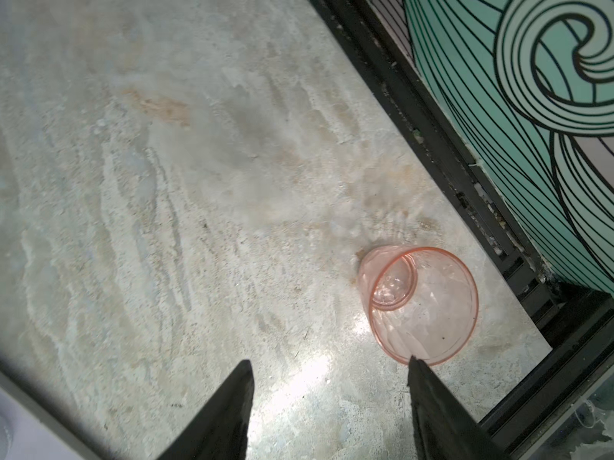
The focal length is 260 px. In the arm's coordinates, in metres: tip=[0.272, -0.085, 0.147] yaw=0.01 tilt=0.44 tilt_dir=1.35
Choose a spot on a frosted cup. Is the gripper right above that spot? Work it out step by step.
Frosted cup: pixel (417, 288)
Spot straight below the gripper: (309, 278)
Error right in the image ≈ 0.102 m
Error up in the image ≈ -0.011 m
Image right, in the arm's axes = (cos(yaw), sin(yaw)) = (cos(0.01), sin(0.01)) = (1.000, 0.010)
Image up, in the arm's axes = (-sin(yaw), cos(yaw)) = (-0.010, 1.000)
Move = error right * image right + error up * image up = 0.102 * (1.000, 0.010) + (-0.011) * (-0.010, 1.000) = (0.102, -0.010) m
New position = tip + move = (0.272, -0.085) + (0.102, -0.010) = (0.374, -0.095) m
Distance to move = sqrt(0.102^2 + (-0.010)^2) = 0.102 m
Lined up (within 0.02 m)? 0.102 >= 0.02, so no
